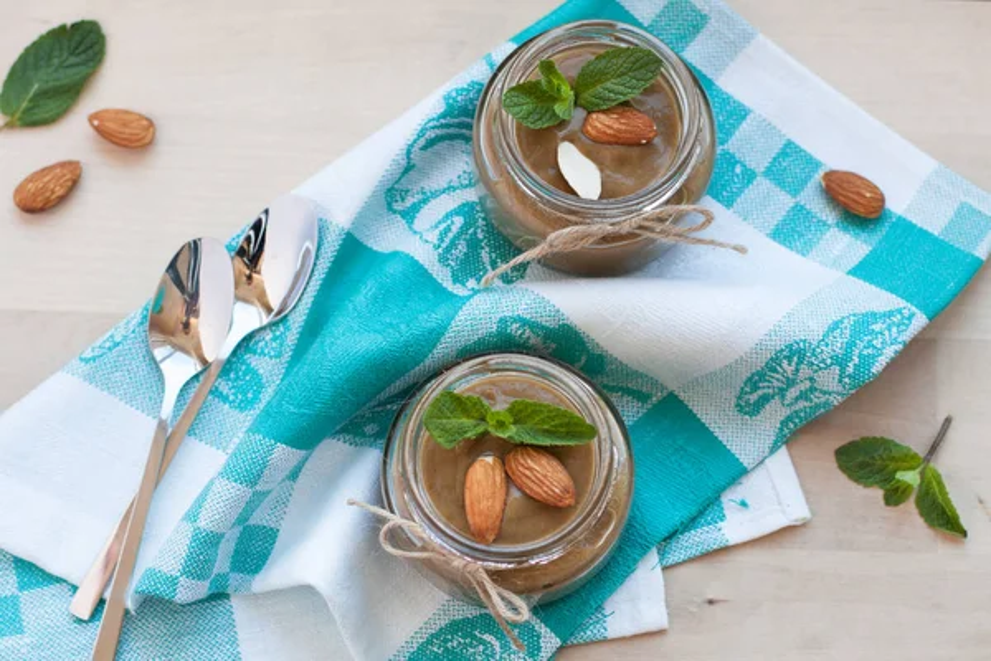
* **depth of the glass jar near x=554, y=205:** 49.6 centimetres
* **point x=747, y=137 observed depth:** 54.8 centimetres
* **the mint sprig near x=504, y=422 depth estimate:** 48.1 centimetres
* **measured depth of the spoon handle near x=116, y=537:** 51.5 centimetres
* **camera range to the almond nut near x=484, y=498:** 47.7 centimetres
* **point-to-point distance the glass jar near x=554, y=205–the spoon handle near x=116, y=537:** 16.4 centimetres
